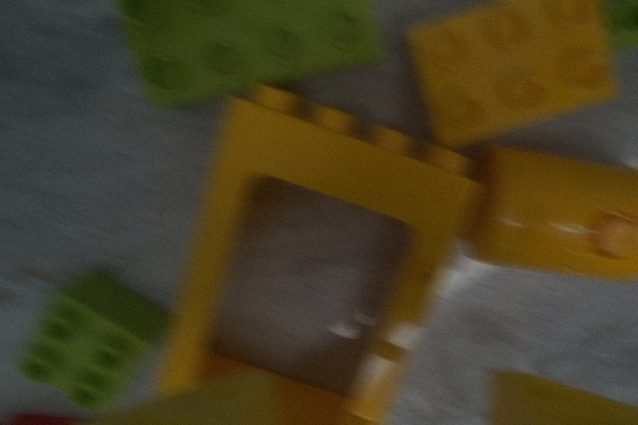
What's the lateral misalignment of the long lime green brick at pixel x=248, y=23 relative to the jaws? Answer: 34 millimeters left
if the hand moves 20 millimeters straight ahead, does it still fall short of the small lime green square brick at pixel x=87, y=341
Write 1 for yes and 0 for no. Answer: 1
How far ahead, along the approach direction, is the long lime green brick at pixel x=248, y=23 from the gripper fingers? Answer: 55 millimeters
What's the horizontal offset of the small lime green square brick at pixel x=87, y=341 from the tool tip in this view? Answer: 90 millimeters left
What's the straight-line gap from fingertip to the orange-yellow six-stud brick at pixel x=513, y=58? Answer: 88 millimeters
